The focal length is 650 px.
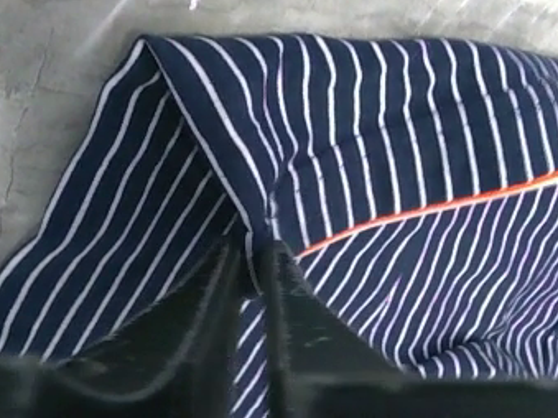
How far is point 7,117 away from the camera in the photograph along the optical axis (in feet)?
0.388

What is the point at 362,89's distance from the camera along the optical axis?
0.152m

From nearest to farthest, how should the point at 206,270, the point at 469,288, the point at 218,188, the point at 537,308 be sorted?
the point at 206,270
the point at 218,188
the point at 469,288
the point at 537,308

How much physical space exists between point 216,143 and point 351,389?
0.102 metres

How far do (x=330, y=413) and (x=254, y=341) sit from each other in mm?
148

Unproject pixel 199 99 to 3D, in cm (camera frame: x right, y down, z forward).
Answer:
(-1.6, -2.2, 12.7)

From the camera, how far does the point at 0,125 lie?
118 mm

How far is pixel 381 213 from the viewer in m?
0.167

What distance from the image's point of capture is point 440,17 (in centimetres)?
15.7

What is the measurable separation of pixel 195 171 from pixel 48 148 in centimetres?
3.0

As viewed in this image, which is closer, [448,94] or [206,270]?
[206,270]

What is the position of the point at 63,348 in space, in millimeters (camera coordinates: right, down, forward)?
(-49, 31, 146)

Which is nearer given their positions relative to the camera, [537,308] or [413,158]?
[413,158]

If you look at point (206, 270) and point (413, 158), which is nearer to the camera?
point (206, 270)

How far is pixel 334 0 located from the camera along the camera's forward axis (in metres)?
0.140

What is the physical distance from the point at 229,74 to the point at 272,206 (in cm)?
3.4

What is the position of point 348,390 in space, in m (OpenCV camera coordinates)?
(0.004, 0.009, 0.033)

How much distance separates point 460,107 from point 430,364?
0.098 m

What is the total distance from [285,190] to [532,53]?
0.281 feet

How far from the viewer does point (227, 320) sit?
0.407 ft

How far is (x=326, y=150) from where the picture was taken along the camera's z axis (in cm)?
15.4

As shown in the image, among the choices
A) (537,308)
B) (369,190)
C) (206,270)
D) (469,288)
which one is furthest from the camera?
(537,308)

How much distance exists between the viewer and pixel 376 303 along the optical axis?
7.72 inches
